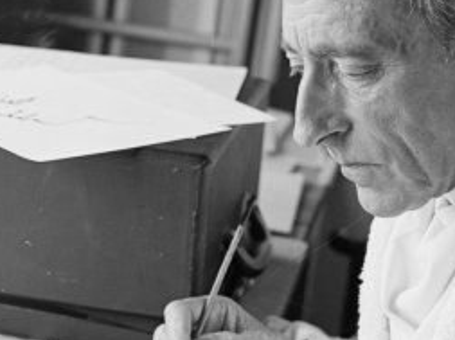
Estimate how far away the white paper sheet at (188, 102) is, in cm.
150.4
